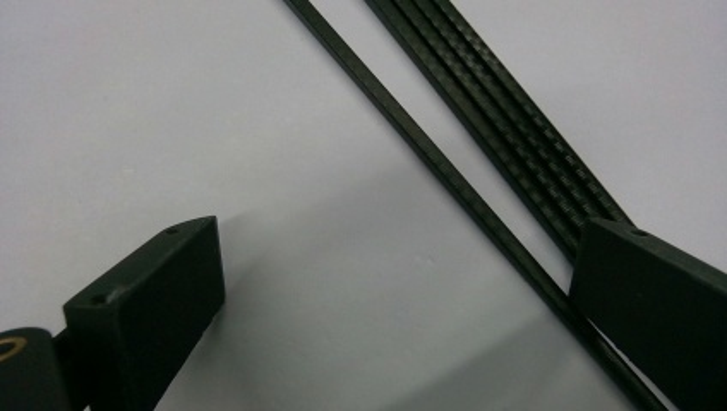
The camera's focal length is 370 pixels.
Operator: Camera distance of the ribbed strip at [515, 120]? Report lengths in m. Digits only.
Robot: 0.114
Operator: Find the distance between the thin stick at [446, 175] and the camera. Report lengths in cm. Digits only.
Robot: 11.1
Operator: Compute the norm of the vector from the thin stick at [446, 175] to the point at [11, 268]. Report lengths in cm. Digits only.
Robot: 12.7
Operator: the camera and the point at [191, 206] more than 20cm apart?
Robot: No.
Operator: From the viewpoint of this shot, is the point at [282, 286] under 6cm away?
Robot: No.
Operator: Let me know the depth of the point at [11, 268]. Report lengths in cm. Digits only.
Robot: 10.4
